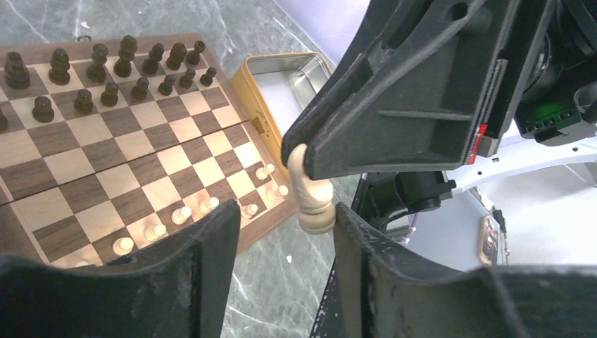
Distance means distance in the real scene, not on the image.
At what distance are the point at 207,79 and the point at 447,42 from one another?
1.090ft

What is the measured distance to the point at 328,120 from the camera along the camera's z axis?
11.2 centimetres

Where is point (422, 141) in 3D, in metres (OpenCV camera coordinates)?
(0.058, -0.013, 0.140)

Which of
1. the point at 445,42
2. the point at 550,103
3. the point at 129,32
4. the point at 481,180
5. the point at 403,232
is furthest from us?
the point at 403,232

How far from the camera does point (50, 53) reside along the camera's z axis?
0.303 metres

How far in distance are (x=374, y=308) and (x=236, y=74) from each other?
421mm

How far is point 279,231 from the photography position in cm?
42.5

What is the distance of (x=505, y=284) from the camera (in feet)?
0.107

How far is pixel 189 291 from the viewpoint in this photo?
0.263 feet

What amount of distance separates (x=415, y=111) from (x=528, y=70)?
0.058 metres

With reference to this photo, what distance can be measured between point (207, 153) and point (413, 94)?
0.292m

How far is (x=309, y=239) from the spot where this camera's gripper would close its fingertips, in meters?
0.314

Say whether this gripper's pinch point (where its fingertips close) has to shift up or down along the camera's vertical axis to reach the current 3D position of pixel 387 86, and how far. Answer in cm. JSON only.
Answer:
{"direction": "up", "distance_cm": 4.8}

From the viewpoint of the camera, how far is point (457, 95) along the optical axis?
0.133 metres

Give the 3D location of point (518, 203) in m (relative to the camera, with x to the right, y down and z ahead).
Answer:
(0.642, 0.096, 0.875)

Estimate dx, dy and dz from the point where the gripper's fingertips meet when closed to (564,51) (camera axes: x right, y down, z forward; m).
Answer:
(0.169, -0.091, 0.035)

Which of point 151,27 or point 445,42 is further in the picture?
point 151,27

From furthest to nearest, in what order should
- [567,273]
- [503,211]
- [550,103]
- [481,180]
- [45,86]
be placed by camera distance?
[503,211]
[481,180]
[45,86]
[550,103]
[567,273]

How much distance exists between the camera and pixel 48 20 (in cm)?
33.7

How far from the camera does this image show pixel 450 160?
0.138 m

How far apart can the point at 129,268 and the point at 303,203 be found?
0.065 meters

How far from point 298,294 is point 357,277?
35.2cm

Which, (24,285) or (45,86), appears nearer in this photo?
(24,285)

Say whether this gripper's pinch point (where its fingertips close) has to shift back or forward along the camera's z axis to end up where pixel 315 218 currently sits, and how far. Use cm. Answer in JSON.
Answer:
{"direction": "back", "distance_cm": 2.7}

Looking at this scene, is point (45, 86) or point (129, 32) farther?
point (129, 32)

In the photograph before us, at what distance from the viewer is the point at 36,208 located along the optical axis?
255 mm

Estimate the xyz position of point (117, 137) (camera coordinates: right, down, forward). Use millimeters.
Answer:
(-187, -35, 314)
